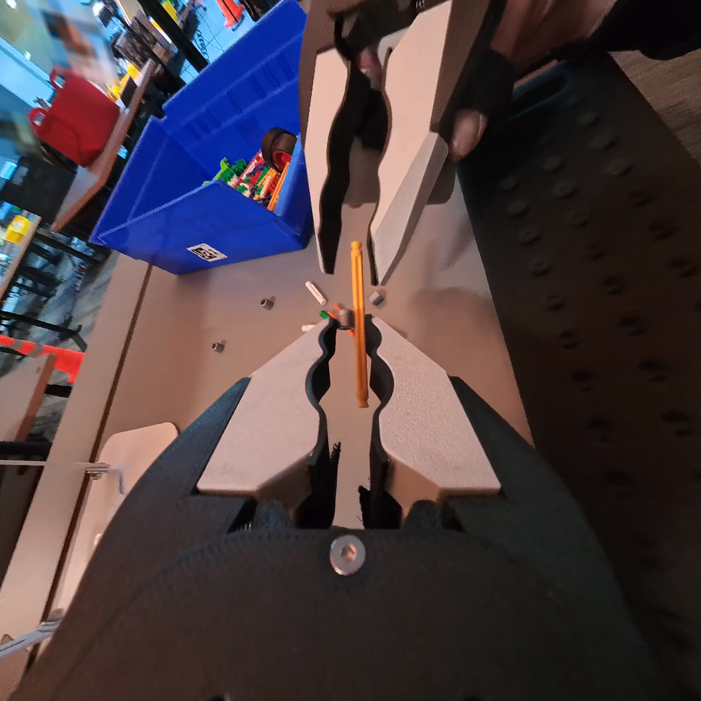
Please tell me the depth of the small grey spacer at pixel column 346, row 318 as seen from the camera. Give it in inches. about 5.8 in
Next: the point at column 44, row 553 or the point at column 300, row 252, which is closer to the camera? the point at column 300, row 252
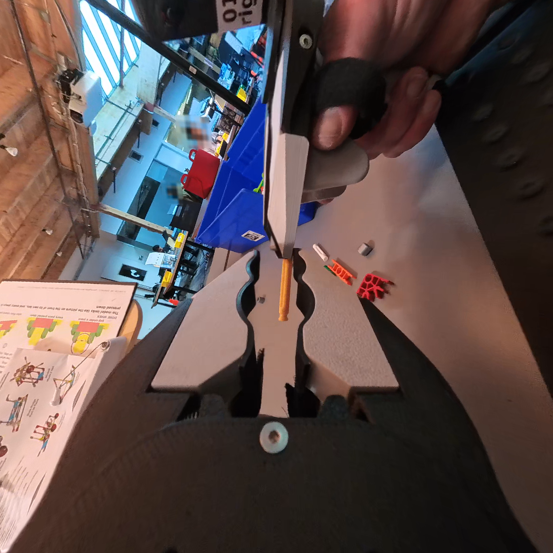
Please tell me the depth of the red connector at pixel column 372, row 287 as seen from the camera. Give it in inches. about 7.3 in
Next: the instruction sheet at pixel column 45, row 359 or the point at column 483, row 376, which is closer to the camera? the point at column 483, row 376
